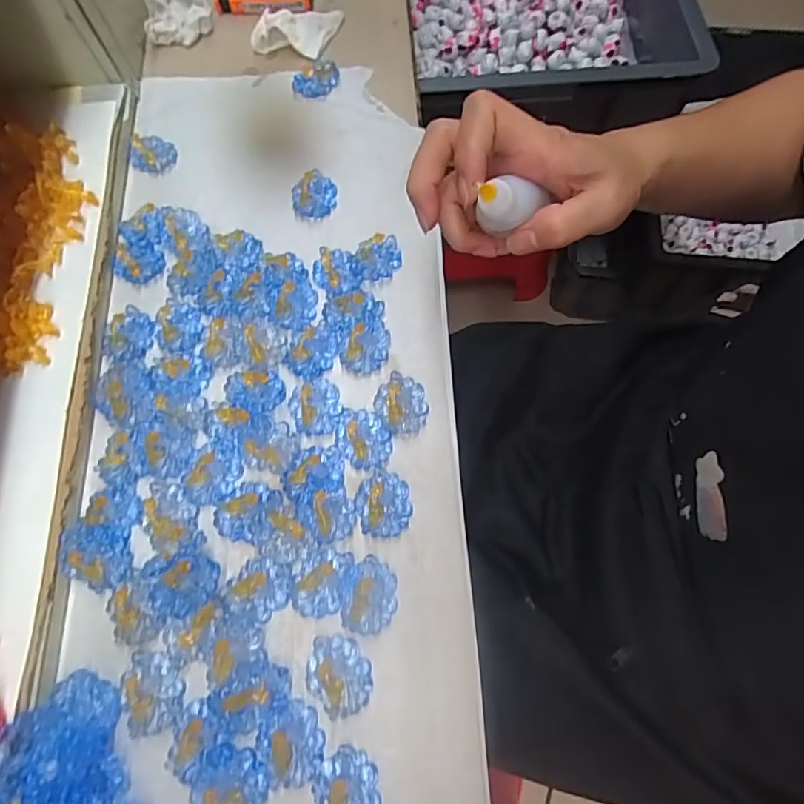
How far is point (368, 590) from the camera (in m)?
0.27
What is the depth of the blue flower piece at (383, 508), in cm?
29.0
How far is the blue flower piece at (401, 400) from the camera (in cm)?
30.8
